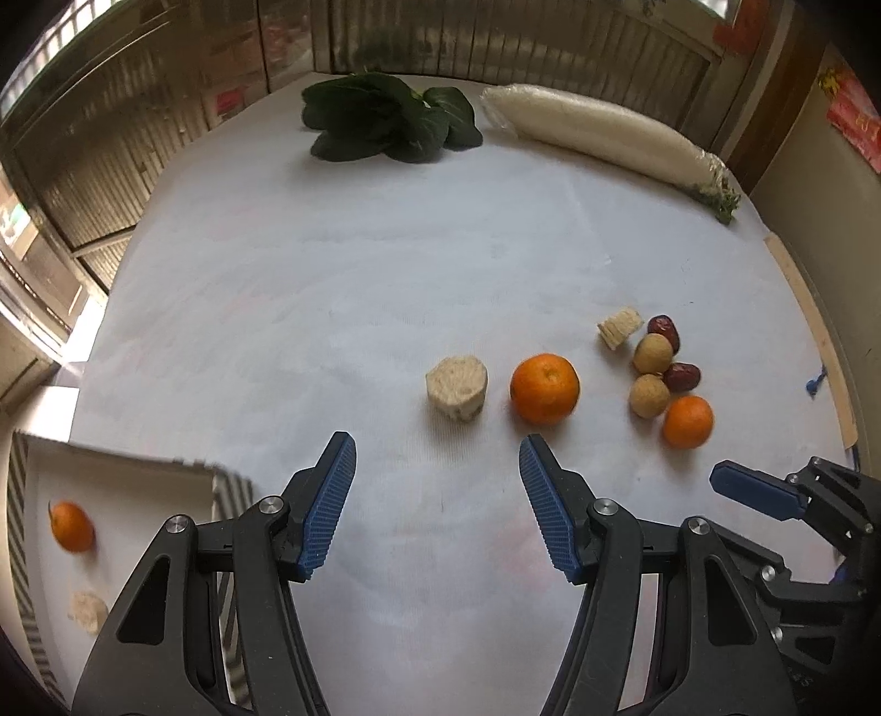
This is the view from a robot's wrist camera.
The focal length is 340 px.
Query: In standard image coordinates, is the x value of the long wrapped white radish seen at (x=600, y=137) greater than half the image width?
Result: yes
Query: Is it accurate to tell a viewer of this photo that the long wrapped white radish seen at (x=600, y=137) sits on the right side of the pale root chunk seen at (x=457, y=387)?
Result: yes
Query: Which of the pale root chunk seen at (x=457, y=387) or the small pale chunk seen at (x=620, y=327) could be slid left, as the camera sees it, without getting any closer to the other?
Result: the pale root chunk
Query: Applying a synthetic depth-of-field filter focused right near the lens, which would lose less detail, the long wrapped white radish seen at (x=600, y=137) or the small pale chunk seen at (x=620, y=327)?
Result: the small pale chunk
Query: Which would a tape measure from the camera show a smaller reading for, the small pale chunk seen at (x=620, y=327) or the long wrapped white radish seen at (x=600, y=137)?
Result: the small pale chunk
